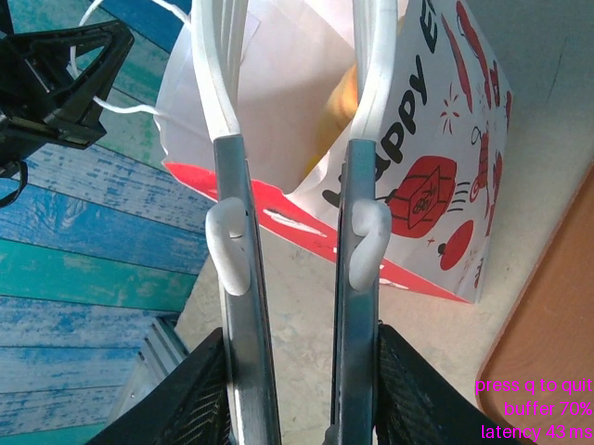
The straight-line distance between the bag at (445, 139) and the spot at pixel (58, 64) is 28 centimeters.
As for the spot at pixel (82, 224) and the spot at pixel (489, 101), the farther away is the spot at pixel (82, 224).
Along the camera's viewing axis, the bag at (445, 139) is 23 centimeters out.
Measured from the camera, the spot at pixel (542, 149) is 32 centimeters away.
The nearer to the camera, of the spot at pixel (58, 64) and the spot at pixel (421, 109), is the spot at pixel (421, 109).
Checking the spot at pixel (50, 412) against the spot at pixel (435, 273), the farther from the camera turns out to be the spot at pixel (50, 412).
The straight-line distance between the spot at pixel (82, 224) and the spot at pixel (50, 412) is 34 centimeters.
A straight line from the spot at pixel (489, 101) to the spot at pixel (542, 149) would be 8 centimeters long.
